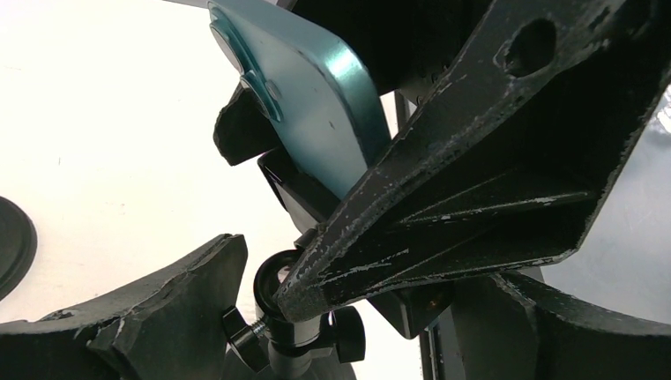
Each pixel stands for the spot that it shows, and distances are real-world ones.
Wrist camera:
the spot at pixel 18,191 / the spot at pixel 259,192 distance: 0.208 meters
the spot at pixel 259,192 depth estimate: 0.386 meters
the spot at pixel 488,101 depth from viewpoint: 0.063 meters
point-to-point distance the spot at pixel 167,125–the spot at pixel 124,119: 0.043 meters
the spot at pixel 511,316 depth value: 0.087 meters
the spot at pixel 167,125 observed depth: 0.410 meters
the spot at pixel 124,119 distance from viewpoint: 0.405 meters
